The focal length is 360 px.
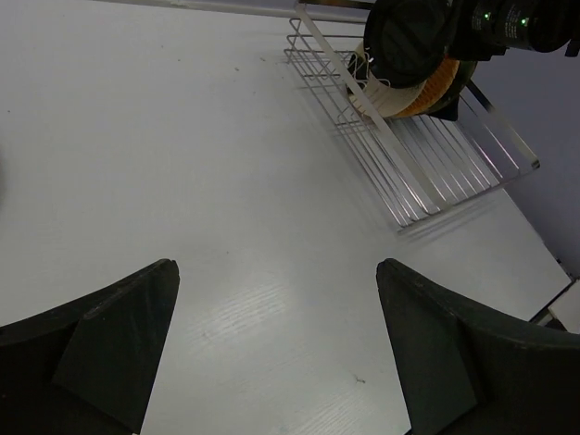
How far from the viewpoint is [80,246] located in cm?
35.2

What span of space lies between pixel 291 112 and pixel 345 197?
16.6cm

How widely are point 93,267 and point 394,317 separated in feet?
1.037

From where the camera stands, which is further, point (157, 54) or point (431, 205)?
point (431, 205)

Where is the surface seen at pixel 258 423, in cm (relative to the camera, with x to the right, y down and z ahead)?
(-2.9, 19.5, 33.8)

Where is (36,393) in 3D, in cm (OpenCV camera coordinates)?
(-4.8, 3.3, 6.8)

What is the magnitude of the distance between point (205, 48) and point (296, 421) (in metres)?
0.537

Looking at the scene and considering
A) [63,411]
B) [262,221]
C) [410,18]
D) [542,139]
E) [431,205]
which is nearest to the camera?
[63,411]

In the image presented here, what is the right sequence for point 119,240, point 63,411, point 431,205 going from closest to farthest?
1. point 63,411
2. point 119,240
3. point 431,205

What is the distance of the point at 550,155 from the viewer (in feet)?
2.333

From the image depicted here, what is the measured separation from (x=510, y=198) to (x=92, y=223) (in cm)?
74.3

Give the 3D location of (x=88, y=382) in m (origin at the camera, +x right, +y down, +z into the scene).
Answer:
(-0.048, 0.039, 0.085)

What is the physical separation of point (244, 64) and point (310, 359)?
0.463m

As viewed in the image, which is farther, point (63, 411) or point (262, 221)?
point (262, 221)

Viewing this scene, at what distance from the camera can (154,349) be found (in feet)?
0.406

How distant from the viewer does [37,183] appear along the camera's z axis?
365mm

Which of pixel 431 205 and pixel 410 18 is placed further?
pixel 431 205

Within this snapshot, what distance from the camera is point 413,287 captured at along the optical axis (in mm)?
107

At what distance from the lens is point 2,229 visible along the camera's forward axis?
1.089 feet

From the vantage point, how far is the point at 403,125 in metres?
0.699

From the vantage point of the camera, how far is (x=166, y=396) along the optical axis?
319 millimetres

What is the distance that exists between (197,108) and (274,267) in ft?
0.817

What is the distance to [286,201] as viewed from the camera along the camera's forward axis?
48.7 cm
